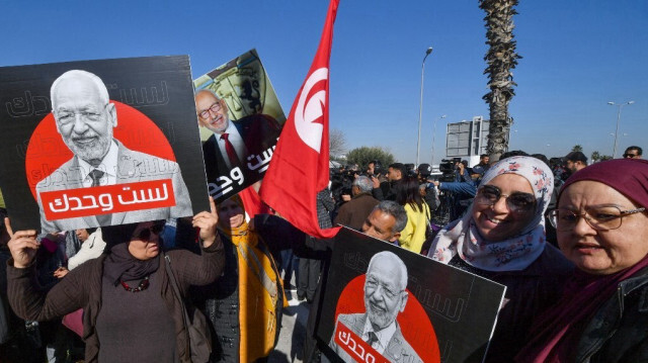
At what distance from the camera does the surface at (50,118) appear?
Approx. 81.0 cm.
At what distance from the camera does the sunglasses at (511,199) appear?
Approx. 82.2 cm.
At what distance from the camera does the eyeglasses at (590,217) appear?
Approx. 61.9 cm.
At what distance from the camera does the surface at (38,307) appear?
Approx. 93.4 cm.
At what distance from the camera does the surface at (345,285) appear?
Approx. 92.1 cm.
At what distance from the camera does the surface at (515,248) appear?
Approx. 79.4 cm.
